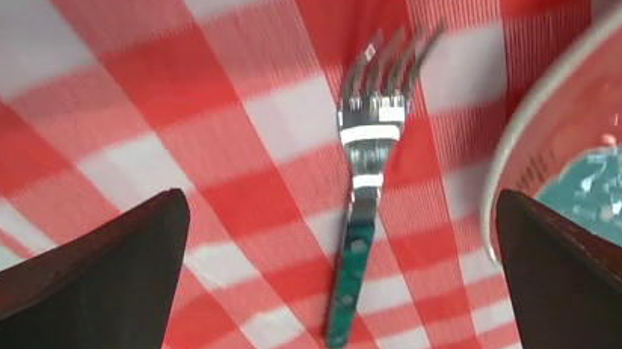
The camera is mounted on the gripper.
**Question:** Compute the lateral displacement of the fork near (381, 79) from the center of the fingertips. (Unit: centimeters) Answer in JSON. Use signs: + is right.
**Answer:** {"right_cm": 1.8}

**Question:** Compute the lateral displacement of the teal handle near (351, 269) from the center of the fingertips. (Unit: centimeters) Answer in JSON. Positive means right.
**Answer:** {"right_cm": 1.1}

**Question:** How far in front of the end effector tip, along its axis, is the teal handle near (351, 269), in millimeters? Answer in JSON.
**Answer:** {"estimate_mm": 41}

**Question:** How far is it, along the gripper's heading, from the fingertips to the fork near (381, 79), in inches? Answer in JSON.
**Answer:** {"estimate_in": 2.1}

